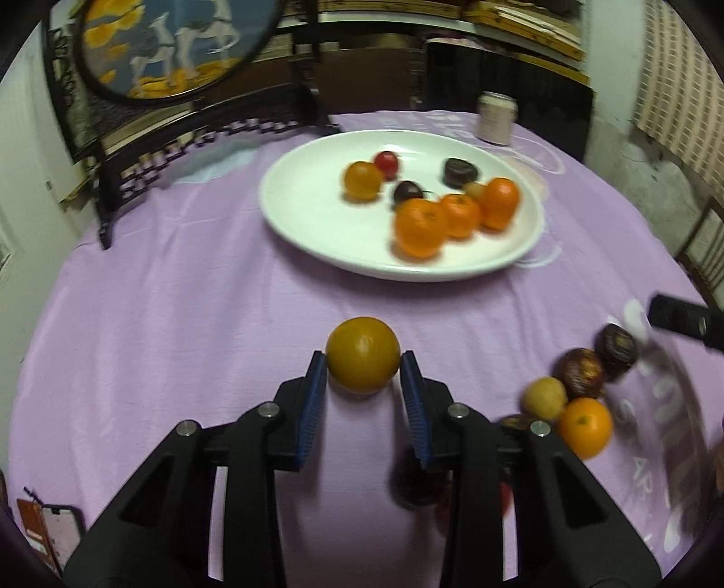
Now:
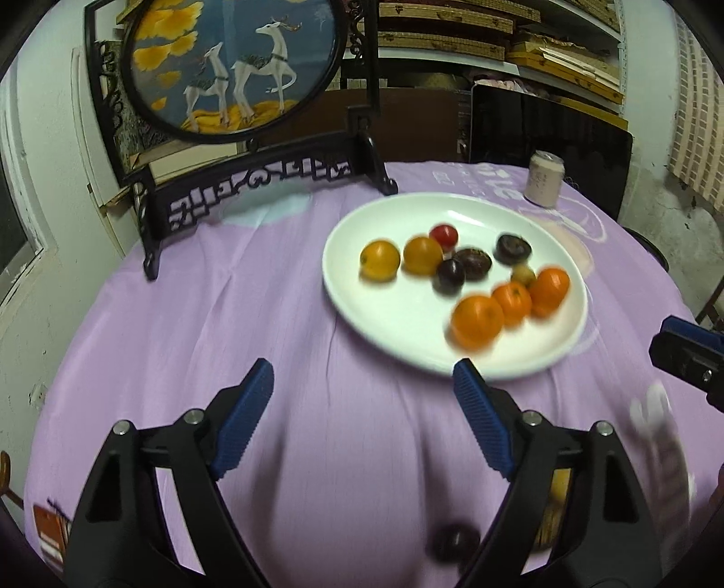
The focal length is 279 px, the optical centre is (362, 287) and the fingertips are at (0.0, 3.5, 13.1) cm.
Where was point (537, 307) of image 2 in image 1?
[488, 218]
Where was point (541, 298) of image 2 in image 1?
[491, 208]
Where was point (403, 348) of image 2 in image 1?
[342, 256]
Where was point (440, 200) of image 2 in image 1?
[383, 134]
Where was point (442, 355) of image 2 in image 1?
[384, 260]
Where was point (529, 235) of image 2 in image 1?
[477, 160]
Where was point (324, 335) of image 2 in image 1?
[264, 259]
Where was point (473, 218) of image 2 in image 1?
[418, 150]
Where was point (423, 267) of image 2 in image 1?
[363, 188]
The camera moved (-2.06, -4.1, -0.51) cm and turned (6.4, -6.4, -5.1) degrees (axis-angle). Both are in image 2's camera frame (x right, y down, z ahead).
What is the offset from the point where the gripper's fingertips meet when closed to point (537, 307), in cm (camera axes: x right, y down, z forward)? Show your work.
Match in image 1: (488, 218)
Lens distortion: too large to triangulate
Depth: about 20.2 cm
Right of the camera: about 14.9 cm
Down from the camera: about 1.7 cm
Offset = (right, down, depth) - fingertips = (14.9, 1.7, 20.2) - (0.0, 3.5, 13.1) = (14.9, -1.8, 7.1) cm
Between the fingers? no
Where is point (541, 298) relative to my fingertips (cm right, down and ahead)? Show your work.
Match in image 1: (491, 208)
Lens distortion: too large to triangulate
Depth: about 19.7 cm
Right of the camera: about 14.9 cm
Down from the camera: about 0.9 cm
Offset = (right, down, depth) - fingertips = (14.9, 0.9, 19.7) - (0.0, 3.5, 13.1) = (14.9, -2.6, 6.6) cm
Between the fingers? no
